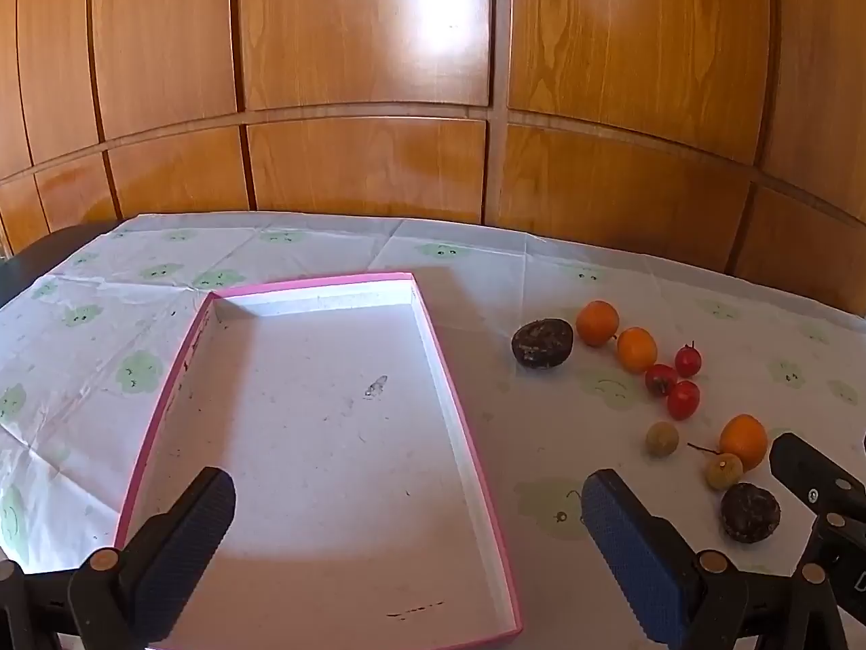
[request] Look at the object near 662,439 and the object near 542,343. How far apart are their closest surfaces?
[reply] 87 mm
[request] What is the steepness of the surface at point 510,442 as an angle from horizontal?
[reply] 0 deg
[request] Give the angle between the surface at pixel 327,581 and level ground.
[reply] 0 deg
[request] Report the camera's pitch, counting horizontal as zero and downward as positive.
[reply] 35 deg
